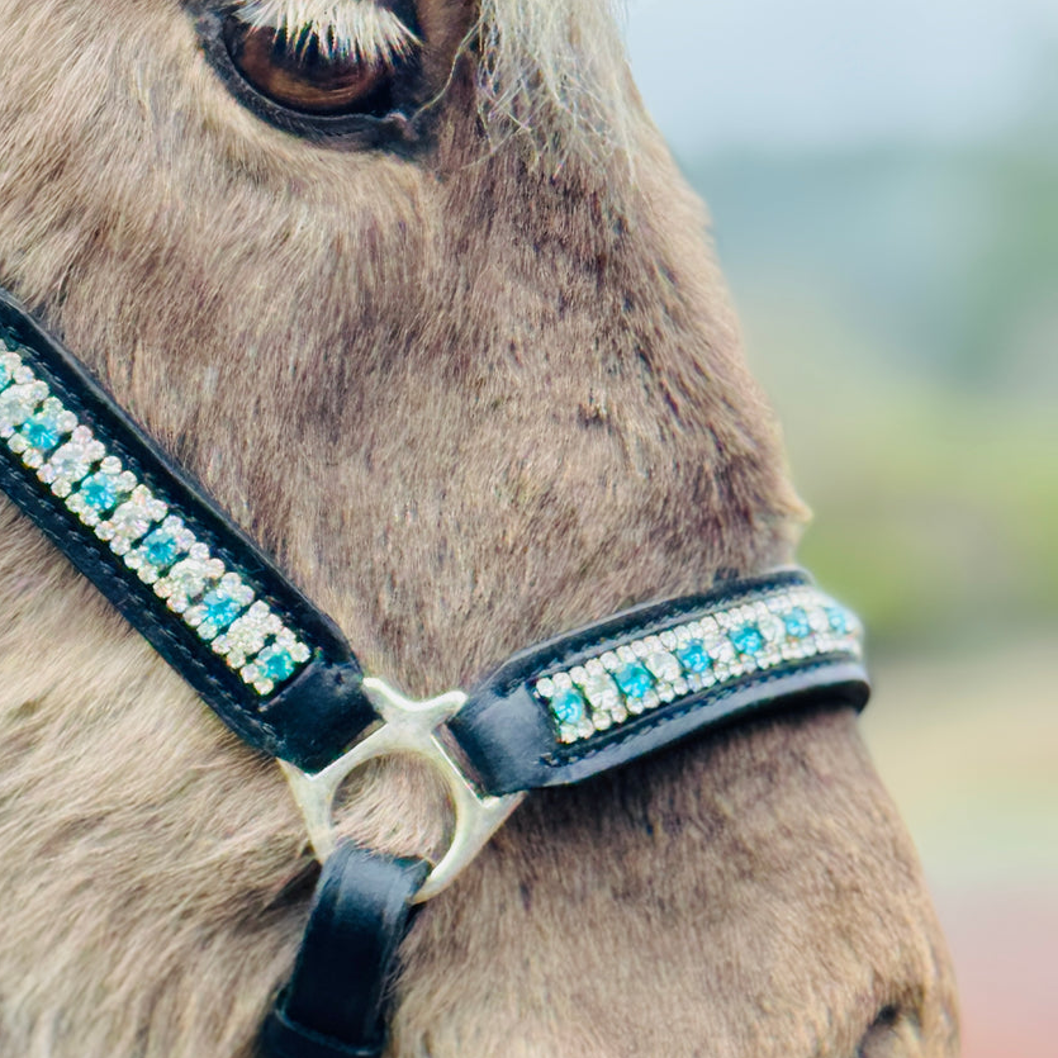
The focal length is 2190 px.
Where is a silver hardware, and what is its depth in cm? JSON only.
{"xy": [427, 748], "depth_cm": 39.6}
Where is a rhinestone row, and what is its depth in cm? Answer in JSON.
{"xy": [132, 521], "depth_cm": 39.7}
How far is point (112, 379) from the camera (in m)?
0.400
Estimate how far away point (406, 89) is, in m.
0.401
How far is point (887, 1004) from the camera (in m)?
0.403
